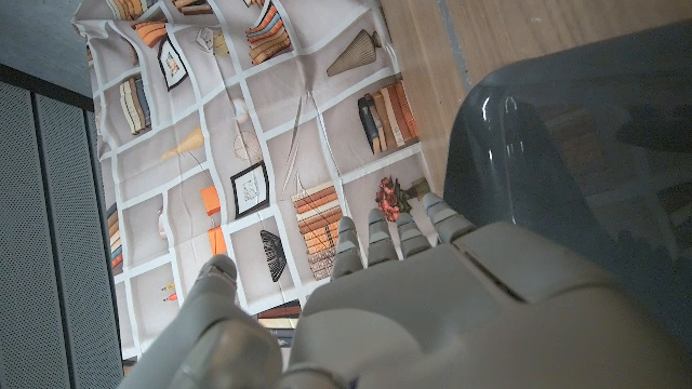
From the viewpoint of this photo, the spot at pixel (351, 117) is 544mm away.
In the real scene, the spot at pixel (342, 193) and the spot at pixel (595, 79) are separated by 443mm, point to point.
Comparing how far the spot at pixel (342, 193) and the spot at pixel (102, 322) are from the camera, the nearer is the spot at pixel (342, 193).
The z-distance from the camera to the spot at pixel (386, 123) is 531mm.
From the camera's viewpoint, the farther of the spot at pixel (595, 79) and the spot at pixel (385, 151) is the spot at pixel (385, 151).
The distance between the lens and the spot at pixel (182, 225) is 614mm.
